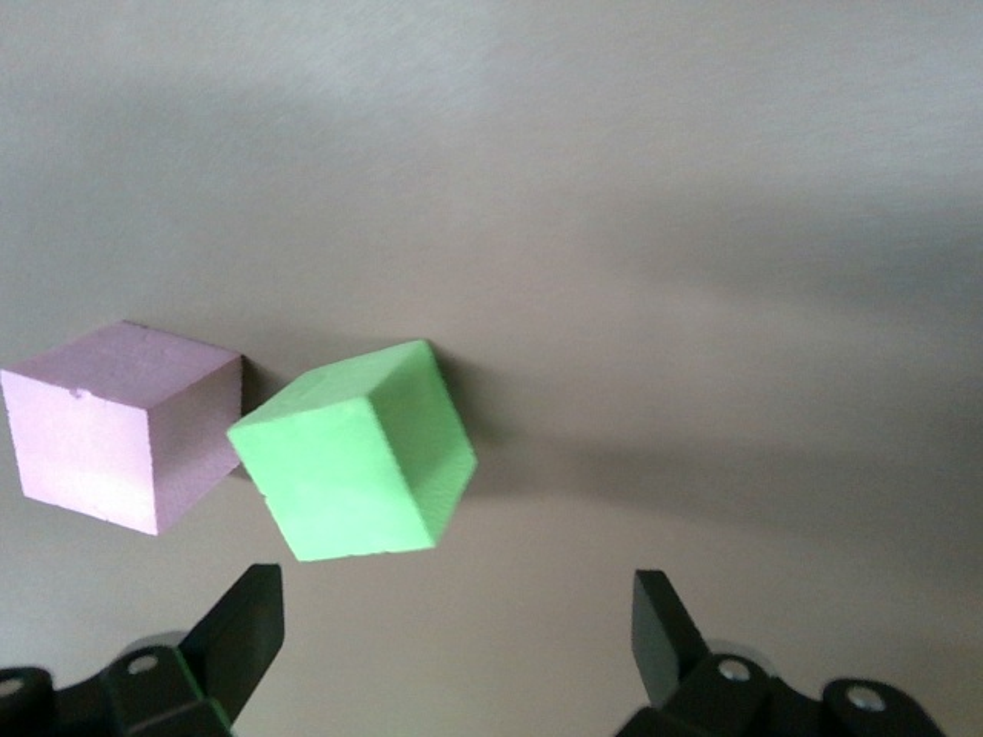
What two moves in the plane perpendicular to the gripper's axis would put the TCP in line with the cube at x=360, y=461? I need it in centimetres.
Go 3.6 centimetres left and 3.0 centimetres up.
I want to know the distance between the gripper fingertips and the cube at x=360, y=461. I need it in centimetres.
Estimated at 6.1 centimetres.
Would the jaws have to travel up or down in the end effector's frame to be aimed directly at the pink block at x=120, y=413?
Shift up.
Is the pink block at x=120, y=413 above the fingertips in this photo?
Yes.
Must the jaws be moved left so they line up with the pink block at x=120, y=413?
Yes.
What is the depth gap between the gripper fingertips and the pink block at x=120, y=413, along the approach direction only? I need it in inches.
2.2 inches from the fingertips.
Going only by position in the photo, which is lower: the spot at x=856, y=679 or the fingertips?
In the photo, the spot at x=856, y=679 appears lower than the fingertips.
